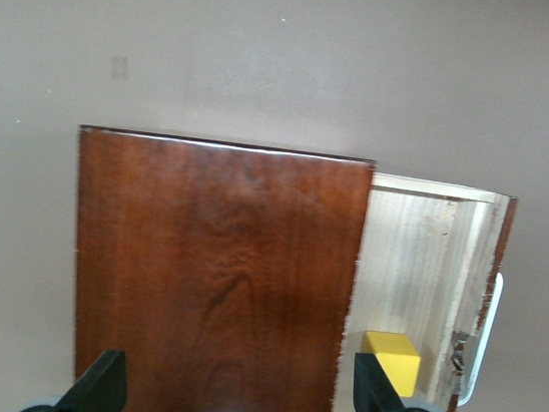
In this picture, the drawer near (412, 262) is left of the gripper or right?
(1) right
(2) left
1
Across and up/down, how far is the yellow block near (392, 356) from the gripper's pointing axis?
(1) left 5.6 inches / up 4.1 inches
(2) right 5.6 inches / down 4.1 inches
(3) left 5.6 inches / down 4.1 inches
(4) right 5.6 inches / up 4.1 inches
2
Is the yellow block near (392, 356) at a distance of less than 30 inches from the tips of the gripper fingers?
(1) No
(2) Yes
2
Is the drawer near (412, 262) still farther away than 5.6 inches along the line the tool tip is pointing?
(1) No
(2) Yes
2
